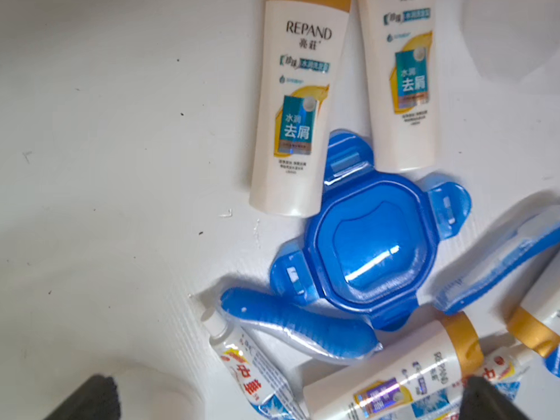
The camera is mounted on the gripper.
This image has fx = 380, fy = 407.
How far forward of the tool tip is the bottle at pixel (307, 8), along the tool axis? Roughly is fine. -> 0.14 meters
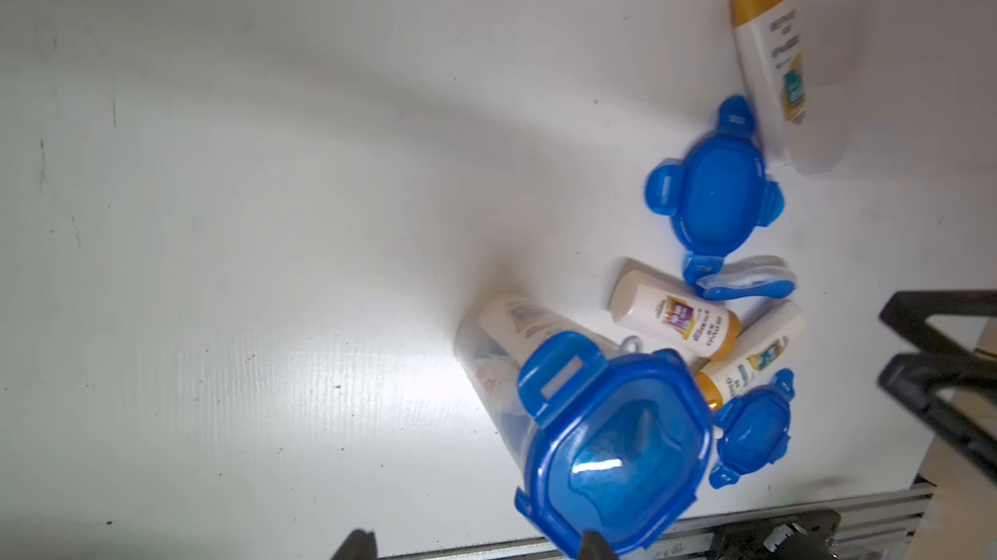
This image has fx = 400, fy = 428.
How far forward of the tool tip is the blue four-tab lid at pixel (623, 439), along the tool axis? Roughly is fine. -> 0.06 meters
